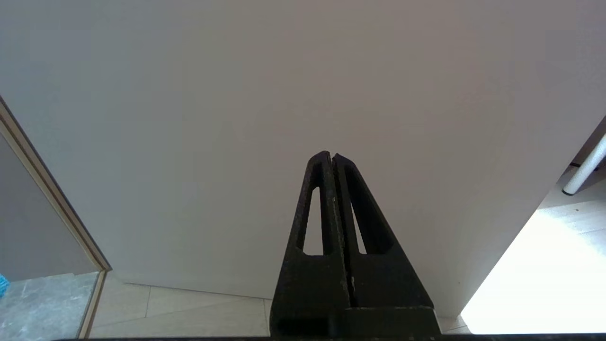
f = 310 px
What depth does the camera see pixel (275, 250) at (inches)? Along the camera's viewing axis, pixel (275, 250) is 28.4 inches out.
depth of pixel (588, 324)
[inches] Along the camera's viewing axis, pixel (588, 324) is 34.3 inches out.
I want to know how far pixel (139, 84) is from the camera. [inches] The z-distance from the camera to pixel (139, 84) is 18.5 inches.
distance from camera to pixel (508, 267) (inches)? The camera depth at pixel (508, 267) is 38.9 inches.
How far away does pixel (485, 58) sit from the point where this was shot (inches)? Pixel (485, 58) sits 15.6 inches from the camera.
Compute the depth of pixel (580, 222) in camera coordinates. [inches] The range from the camera to pixel (580, 222) is 43.7 inches.
